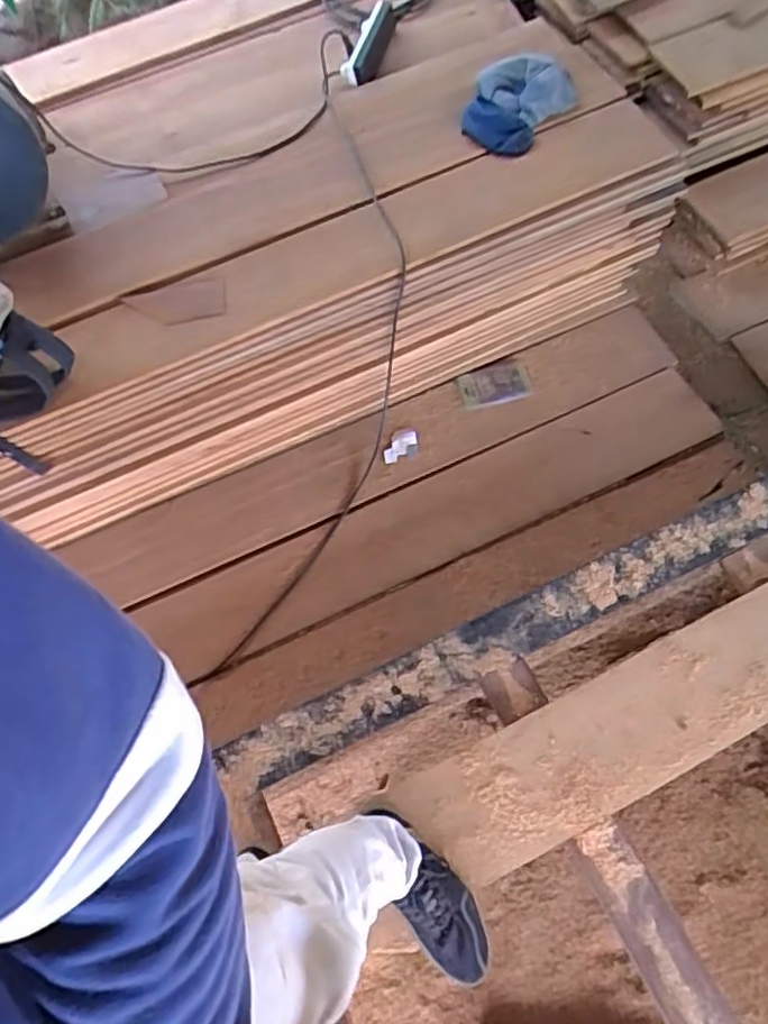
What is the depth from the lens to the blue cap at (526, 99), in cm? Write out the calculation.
Edge pixels: (472, 142), (557, 62)
Physical span across the line of sight ≈ 23.6 cm
Span in the image = √((557 − 472)² + (142 − 62)²) = 117 px
Focal length ≈ 680 px
Depth = focal length × physical span / span in the image = 680 × 23.6 / 117 = 137.2 cm
